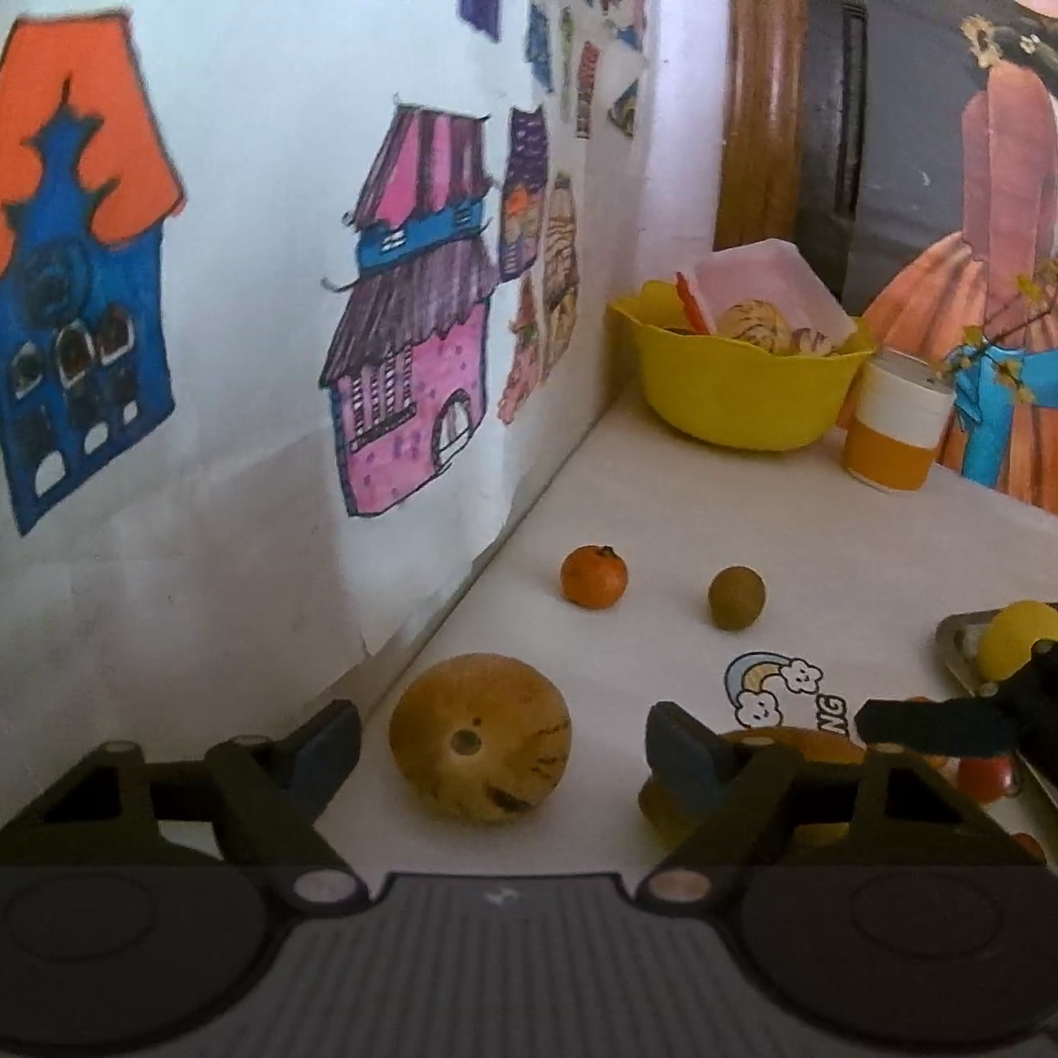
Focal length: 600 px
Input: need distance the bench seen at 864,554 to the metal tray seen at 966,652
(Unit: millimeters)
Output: 105
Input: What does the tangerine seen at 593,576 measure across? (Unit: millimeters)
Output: 30
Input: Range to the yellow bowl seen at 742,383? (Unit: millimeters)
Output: 371
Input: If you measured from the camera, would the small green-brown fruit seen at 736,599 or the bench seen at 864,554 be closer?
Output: small green-brown fruit
